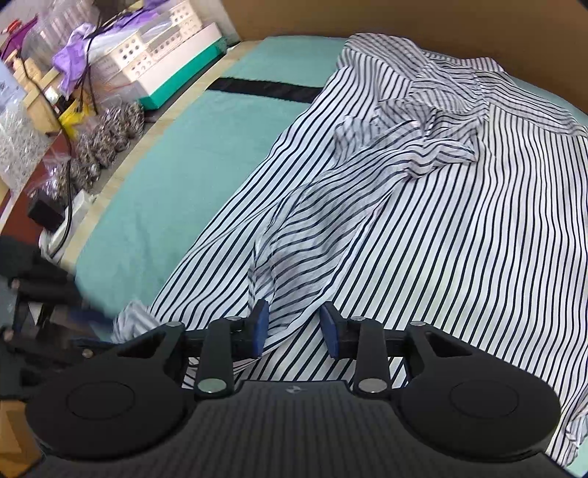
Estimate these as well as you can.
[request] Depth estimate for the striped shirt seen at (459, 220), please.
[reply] 16.1 cm
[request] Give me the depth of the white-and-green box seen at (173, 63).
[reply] 39.0 cm
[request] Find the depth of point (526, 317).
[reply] 12.3 cm
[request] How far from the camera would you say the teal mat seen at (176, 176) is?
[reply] 24.1 cm
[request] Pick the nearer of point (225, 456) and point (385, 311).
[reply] Point (225, 456)
